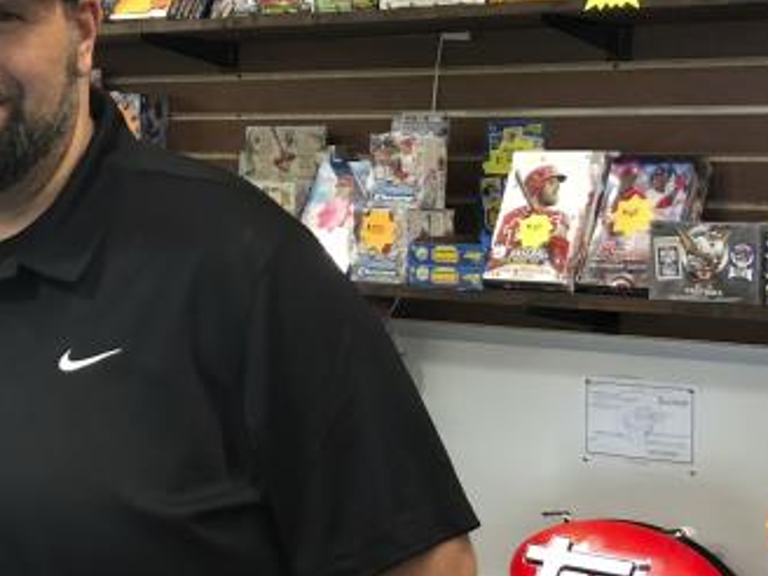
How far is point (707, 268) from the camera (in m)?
2.934
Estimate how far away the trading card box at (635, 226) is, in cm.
309.4
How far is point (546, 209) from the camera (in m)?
3.133
